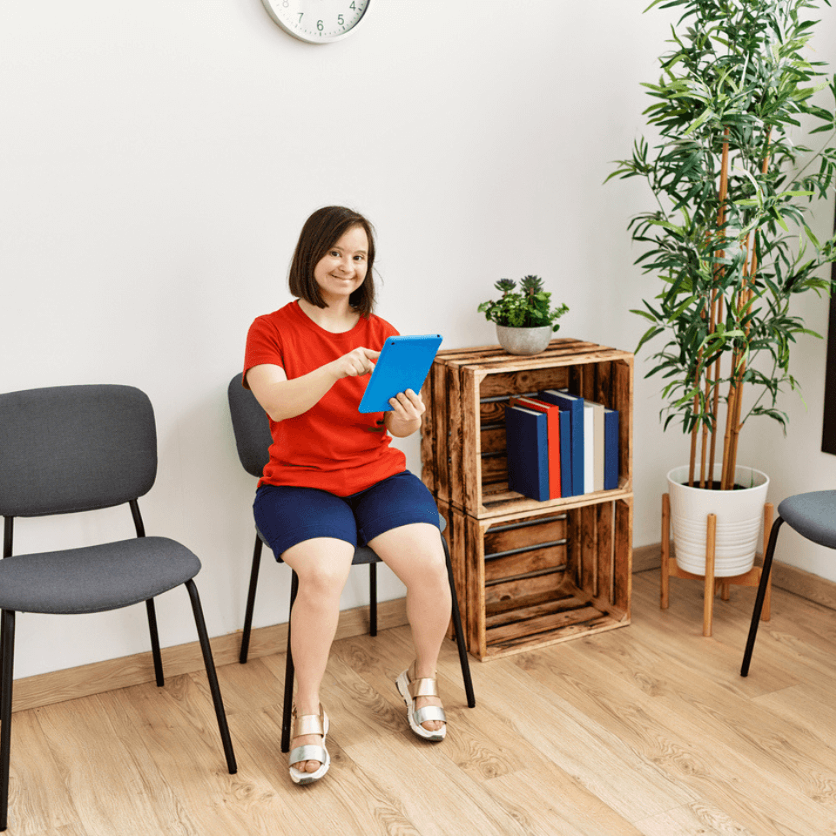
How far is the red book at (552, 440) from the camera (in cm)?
255.7
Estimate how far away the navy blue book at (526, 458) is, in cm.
256.6
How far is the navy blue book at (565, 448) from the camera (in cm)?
257.2
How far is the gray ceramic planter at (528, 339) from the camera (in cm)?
251.4
